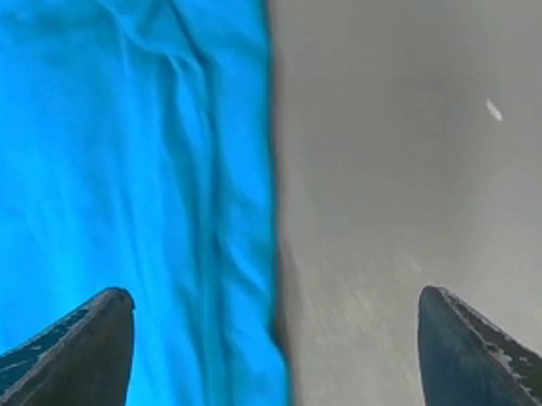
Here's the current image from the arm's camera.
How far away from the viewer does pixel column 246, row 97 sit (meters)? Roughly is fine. Roughly 0.23 meters
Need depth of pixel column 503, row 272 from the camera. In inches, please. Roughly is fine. Roughly 9 inches
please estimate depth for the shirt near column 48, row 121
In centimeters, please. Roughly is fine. Roughly 24 centimeters
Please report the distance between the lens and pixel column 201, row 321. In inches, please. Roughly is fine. Roughly 9 inches
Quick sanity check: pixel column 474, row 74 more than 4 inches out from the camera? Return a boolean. True
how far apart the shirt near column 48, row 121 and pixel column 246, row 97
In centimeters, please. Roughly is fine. Roughly 6 centimeters
